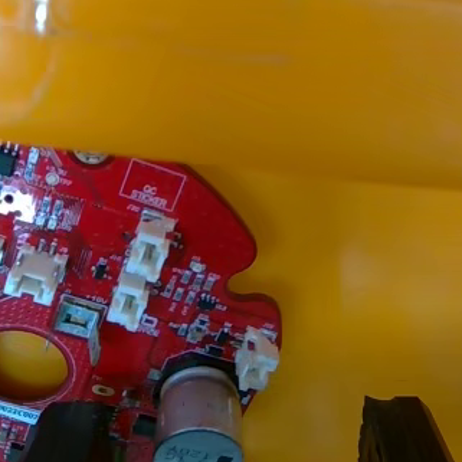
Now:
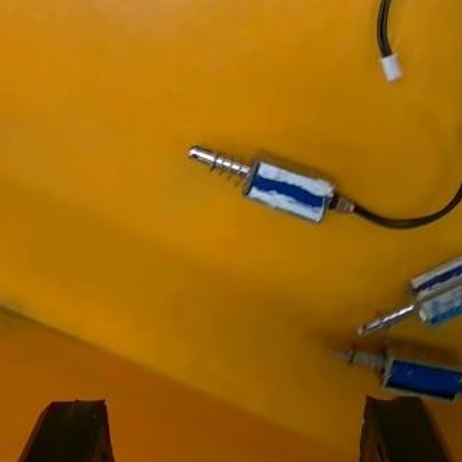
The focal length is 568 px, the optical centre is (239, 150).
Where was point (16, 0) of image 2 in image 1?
out of view
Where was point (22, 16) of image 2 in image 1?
out of view
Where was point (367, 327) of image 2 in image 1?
out of view
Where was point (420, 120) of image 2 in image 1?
out of view
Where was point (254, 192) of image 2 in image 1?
out of view
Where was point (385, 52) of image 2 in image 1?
out of view
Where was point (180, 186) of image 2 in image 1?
out of view
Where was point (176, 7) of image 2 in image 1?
out of view
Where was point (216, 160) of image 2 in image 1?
out of view
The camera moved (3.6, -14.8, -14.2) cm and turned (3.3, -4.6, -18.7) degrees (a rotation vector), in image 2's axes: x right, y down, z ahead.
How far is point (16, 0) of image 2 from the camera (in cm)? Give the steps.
In image 1: out of view, so can't triangulate
Estimated depth ≈ 20.2 cm
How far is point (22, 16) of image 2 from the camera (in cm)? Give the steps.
In image 1: out of view, so can't triangulate
Estimated depth ≈ 20.3 cm
